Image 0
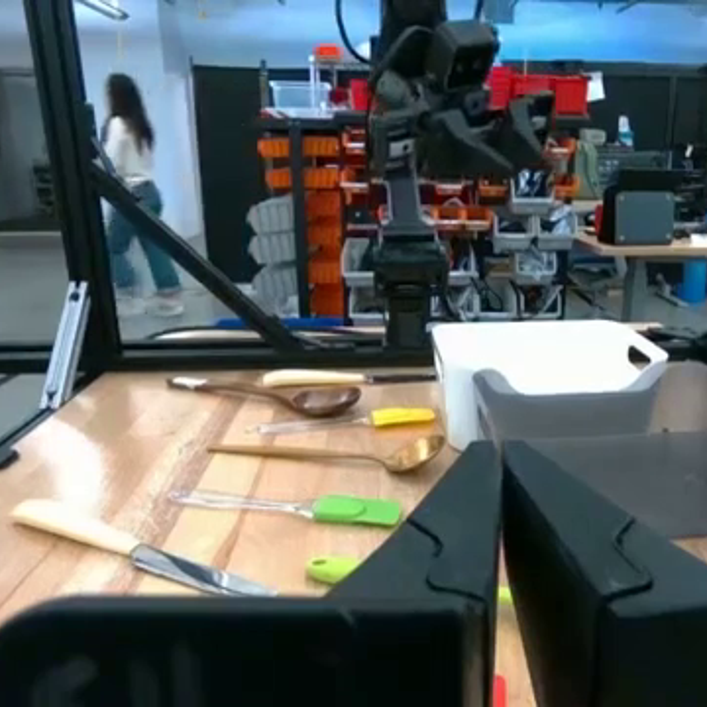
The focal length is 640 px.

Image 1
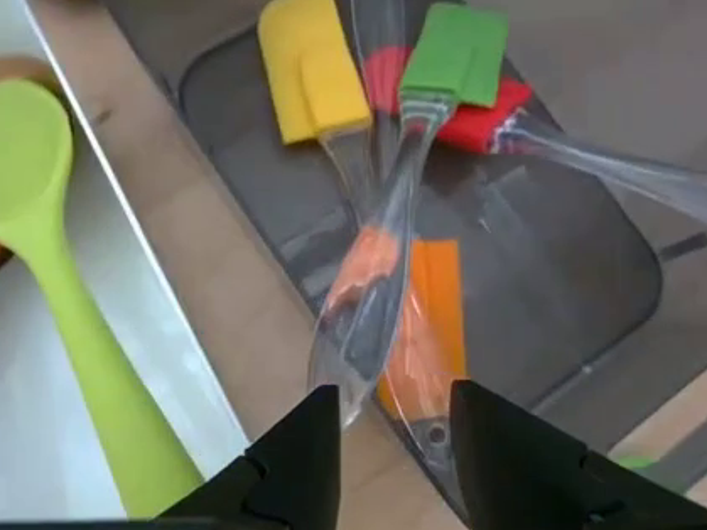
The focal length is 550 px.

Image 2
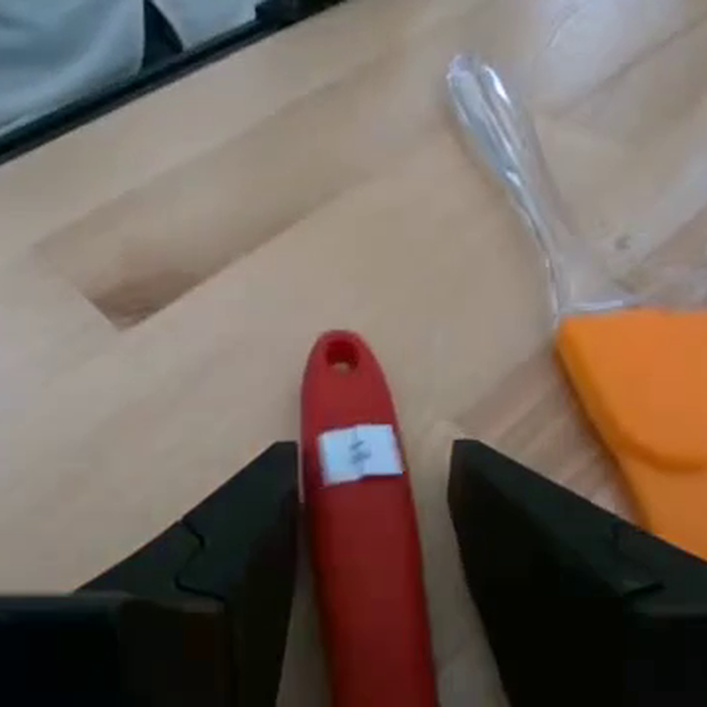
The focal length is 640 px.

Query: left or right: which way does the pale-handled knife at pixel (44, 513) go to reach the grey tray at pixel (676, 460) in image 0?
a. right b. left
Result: a
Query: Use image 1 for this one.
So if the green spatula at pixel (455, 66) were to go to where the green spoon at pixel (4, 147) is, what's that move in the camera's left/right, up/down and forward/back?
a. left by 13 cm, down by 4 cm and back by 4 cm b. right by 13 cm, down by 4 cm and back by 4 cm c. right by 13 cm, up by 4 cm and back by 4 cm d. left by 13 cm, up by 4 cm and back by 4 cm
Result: a
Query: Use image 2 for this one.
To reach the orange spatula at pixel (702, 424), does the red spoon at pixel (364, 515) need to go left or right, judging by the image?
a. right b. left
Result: a
